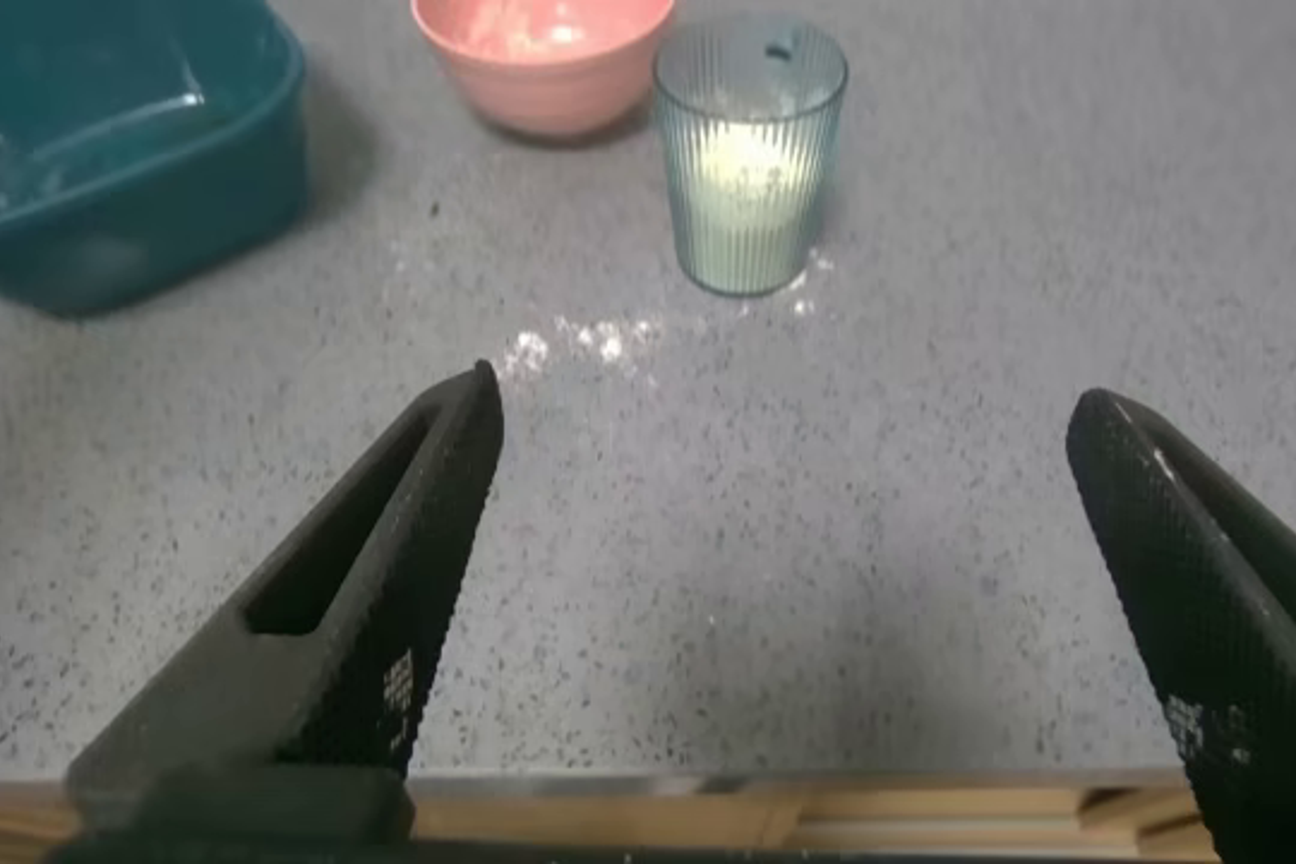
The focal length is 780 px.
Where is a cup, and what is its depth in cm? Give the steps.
Location: (750, 157)
Opposite edges: (663, 154), (834, 154)
Size in the image = 834 - 663 = 171 px
Actual size: about 7.7 cm
Depth = focal length * actual size / size in the image = 780 * 7.7 / 171 = 35.1 cm
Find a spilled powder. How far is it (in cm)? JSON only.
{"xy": [586, 344], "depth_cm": 38.9}
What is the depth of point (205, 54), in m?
0.46
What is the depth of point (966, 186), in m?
0.46
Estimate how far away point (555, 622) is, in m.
0.31
